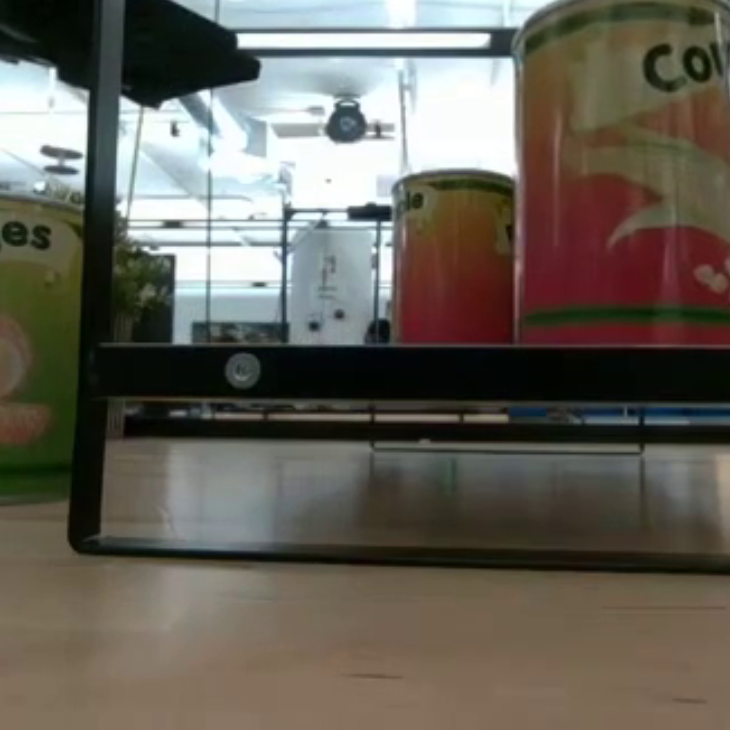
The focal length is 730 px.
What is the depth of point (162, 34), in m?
0.361
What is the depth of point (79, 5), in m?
0.339
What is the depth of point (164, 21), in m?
0.360
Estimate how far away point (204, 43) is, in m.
0.367
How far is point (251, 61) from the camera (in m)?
0.422
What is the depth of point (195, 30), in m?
0.365
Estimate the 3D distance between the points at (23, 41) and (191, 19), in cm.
7.8
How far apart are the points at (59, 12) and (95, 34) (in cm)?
1.8
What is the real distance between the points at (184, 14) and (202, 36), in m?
0.013
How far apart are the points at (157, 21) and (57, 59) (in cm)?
6.8
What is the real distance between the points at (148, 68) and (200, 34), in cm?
8.1
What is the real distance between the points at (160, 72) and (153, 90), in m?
0.011
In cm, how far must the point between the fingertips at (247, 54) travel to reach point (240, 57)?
2.7
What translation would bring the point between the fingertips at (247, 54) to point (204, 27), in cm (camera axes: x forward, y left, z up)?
-3.3, 1.4, 0.1
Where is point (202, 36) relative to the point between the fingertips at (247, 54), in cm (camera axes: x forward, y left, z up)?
-3.2, 1.5, -0.3
